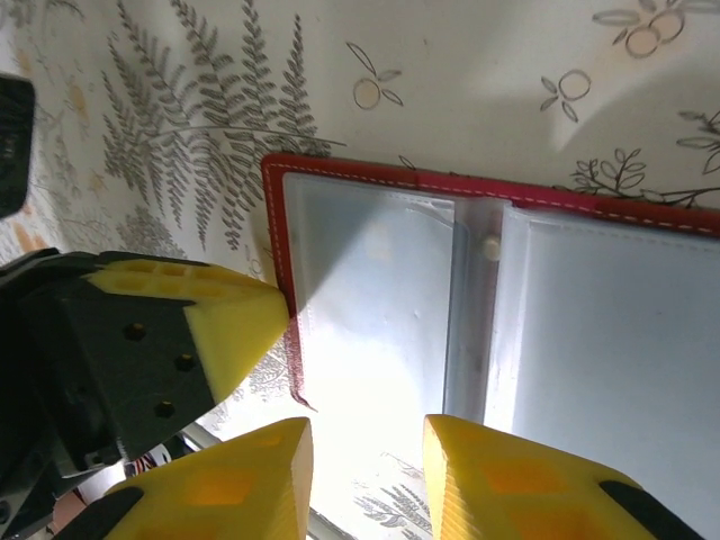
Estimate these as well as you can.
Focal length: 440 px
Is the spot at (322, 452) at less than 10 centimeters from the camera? No
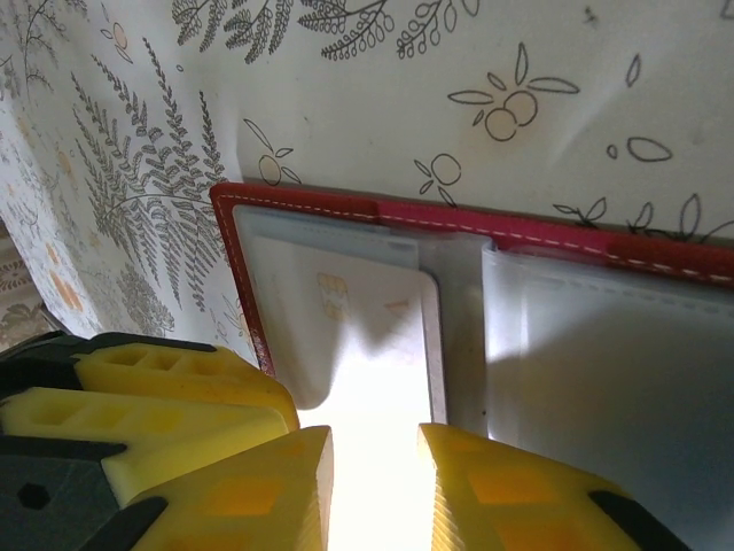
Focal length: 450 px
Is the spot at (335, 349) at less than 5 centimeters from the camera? No
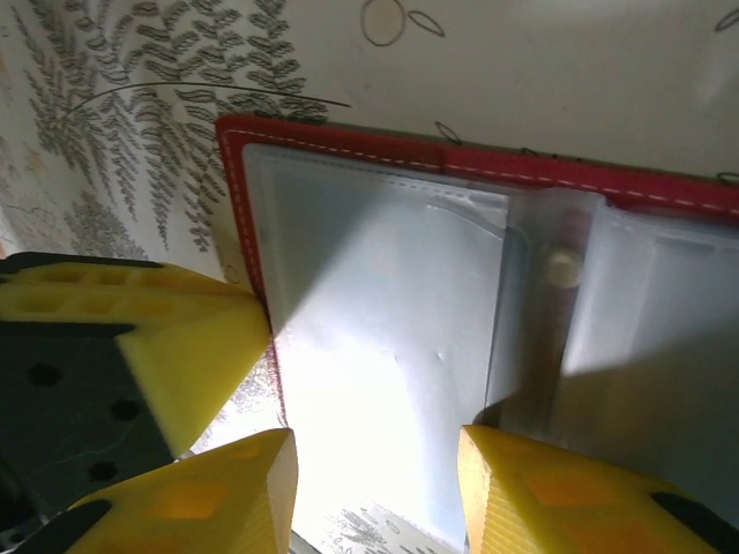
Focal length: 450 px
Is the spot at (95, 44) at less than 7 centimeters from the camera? No
